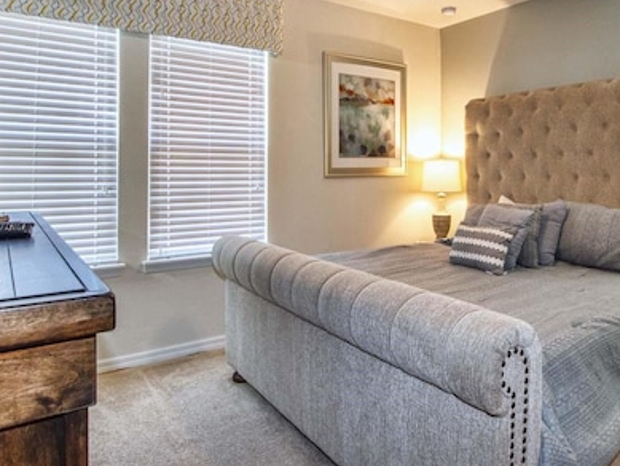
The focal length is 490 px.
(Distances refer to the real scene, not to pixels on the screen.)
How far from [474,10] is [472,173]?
135 centimetres

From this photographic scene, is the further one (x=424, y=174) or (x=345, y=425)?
(x=424, y=174)

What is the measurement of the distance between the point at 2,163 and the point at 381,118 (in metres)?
2.63

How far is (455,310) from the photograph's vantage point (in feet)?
4.49

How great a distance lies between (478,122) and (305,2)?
1.65 m

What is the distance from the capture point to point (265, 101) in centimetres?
356

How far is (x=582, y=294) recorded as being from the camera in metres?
2.01

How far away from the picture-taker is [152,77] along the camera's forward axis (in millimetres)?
3178

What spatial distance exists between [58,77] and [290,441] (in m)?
2.37

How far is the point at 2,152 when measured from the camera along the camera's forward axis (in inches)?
112

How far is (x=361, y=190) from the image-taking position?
4.03 metres

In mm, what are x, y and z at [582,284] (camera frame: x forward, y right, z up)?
(2188, 1281, -243)

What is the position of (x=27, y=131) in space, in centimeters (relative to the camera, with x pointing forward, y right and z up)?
(290, -155, 58)

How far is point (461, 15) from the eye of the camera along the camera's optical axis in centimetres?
389

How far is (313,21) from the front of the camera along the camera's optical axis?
143 inches

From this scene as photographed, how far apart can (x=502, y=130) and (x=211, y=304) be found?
2.48 m

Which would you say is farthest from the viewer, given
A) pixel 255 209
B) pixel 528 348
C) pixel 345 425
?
pixel 255 209

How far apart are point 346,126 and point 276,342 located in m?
2.06

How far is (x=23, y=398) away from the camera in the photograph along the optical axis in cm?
74

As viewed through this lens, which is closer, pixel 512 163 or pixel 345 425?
pixel 345 425

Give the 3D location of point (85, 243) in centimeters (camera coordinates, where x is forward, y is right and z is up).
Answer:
(313, -132, -4)

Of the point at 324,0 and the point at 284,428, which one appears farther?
the point at 324,0

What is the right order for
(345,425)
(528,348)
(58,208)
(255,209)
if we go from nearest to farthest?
1. (528,348)
2. (345,425)
3. (58,208)
4. (255,209)
